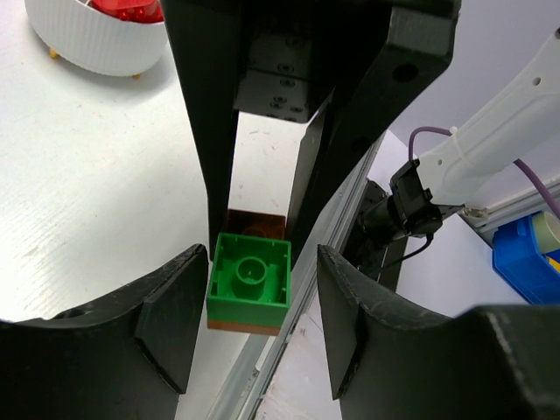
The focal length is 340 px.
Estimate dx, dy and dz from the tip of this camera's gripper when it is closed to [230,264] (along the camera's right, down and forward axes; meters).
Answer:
(-0.013, 0.006, 0.001)

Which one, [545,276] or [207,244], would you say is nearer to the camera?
[207,244]

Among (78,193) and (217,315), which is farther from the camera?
(78,193)

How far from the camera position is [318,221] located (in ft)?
1.635

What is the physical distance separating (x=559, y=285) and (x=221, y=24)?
0.841 meters

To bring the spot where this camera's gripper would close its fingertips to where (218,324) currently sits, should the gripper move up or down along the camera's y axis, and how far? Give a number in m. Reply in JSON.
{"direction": "down", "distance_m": 0.030}

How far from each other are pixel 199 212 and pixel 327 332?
11.91 inches

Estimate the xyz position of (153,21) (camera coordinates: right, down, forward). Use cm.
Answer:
(-12.5, -19.9, 35.3)

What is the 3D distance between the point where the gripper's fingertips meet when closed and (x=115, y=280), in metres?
0.223

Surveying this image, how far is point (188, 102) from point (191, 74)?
0.038ft

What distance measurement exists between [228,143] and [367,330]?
8.6 cm

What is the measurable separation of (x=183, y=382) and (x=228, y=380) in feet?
0.809

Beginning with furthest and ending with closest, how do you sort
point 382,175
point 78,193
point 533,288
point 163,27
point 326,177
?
point 533,288
point 382,175
point 163,27
point 78,193
point 326,177

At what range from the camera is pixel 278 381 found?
1.174 ft

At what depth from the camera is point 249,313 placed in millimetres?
139

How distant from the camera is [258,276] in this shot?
148 millimetres

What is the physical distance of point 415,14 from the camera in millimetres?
91

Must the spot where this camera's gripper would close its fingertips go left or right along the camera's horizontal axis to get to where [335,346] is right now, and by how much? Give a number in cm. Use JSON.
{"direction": "right", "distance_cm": 2.4}

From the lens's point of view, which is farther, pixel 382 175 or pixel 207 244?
pixel 382 175

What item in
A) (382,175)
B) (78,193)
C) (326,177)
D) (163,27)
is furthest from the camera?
(382,175)

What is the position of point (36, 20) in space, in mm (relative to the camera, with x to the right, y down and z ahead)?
(-239, -195, 343)

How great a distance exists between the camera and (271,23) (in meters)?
0.107

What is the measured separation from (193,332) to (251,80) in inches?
4.05

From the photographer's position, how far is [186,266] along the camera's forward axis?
115mm

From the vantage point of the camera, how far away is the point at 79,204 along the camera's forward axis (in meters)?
0.327

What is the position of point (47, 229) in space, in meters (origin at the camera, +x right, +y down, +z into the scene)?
(-0.202, 0.015, 0.304)

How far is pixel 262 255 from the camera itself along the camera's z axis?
0.153m
